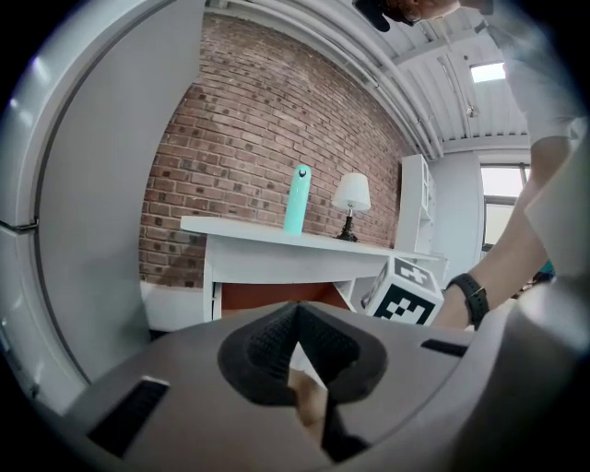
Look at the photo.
The small lamp @ (349, 198) sits 628 millimetres from the camera.
Comparing the surface at (196, 254) and the teal bottle @ (297, 198), the more distant object is the surface at (196, 254).
From where the picture was taken, the surface at (402, 297) is about 93 millimetres away.
